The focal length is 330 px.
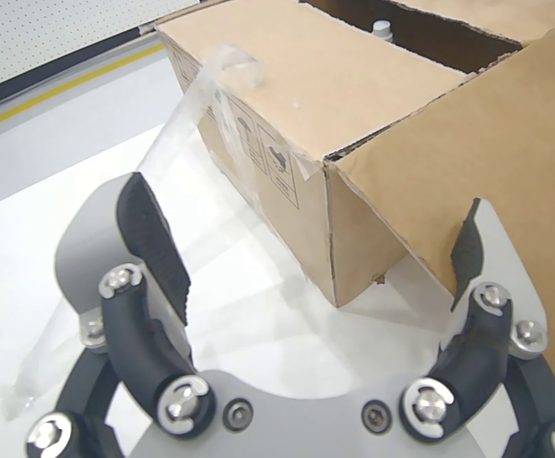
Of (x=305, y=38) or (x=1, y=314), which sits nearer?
(x=305, y=38)

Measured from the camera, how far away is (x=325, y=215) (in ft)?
0.567

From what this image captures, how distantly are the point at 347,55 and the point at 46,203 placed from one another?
38.1 centimetres

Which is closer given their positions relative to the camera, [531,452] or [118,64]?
[531,452]

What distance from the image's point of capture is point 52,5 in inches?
65.31

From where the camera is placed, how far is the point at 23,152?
1.530m

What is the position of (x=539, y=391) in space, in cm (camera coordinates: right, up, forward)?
(5.6, -3.5, 6.9)

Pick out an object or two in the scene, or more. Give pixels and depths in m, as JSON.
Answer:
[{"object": "bottle", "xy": [383, 27], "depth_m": 0.291}]

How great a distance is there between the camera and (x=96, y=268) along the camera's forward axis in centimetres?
8.4

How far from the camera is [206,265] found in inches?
12.60

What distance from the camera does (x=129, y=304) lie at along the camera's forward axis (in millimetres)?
78

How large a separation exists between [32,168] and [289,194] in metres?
1.654

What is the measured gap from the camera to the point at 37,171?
143.6cm

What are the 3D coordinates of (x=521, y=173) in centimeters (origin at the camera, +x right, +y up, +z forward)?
(10.9, 2.4, 13.6)

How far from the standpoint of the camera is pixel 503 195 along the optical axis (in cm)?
13.2

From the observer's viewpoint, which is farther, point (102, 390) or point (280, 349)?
point (280, 349)

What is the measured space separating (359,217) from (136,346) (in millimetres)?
142

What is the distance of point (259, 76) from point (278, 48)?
45 millimetres
